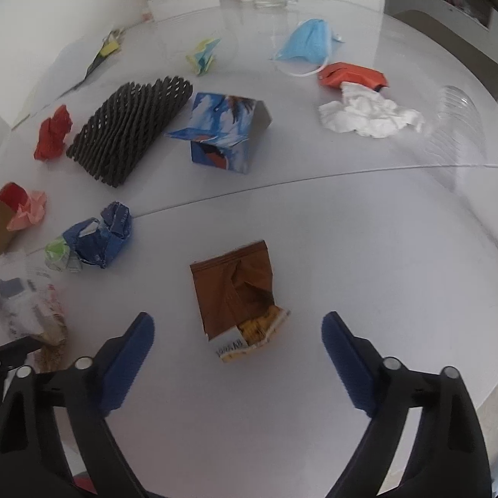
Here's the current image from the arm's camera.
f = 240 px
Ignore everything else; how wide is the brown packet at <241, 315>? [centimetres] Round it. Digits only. 4
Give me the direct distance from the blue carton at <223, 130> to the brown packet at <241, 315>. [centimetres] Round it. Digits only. 12
